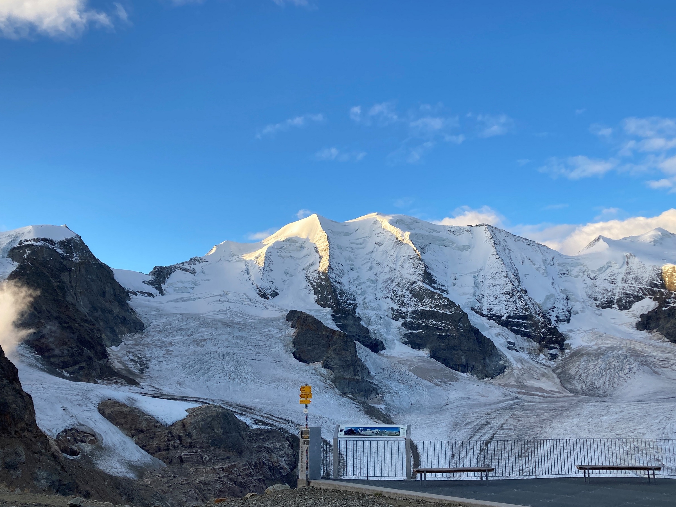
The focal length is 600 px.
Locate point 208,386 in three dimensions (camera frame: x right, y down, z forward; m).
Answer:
(-13.88, 14.28, 63.64)

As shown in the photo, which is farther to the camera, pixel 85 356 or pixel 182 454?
pixel 85 356

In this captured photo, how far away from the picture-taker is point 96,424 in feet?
116

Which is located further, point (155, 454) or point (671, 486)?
point (155, 454)

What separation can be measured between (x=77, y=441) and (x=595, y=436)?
40.5 meters

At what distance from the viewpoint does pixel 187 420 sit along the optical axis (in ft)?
136

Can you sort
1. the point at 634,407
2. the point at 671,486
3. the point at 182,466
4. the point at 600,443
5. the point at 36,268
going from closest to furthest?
the point at 671,486
the point at 182,466
the point at 600,443
the point at 634,407
the point at 36,268

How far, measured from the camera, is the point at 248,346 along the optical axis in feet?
251

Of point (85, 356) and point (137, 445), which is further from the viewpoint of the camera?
point (85, 356)

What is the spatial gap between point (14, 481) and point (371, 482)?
44.2 ft

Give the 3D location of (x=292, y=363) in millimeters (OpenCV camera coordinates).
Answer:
(-5782, 13938, 74881)

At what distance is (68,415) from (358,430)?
78.7 feet

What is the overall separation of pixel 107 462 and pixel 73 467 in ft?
23.6

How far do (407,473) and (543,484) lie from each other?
12.5 ft

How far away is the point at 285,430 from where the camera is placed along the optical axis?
4951 cm

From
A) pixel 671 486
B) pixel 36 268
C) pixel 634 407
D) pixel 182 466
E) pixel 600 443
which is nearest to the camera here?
pixel 671 486

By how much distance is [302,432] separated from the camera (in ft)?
56.6

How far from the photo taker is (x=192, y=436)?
1584 inches

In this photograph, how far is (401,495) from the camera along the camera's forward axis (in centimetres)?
1411

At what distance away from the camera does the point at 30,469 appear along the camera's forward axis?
2219cm

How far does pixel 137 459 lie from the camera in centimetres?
3473

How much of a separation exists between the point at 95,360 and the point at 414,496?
5337 cm

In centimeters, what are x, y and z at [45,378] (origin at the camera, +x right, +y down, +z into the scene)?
(-2227, 952, 4518)
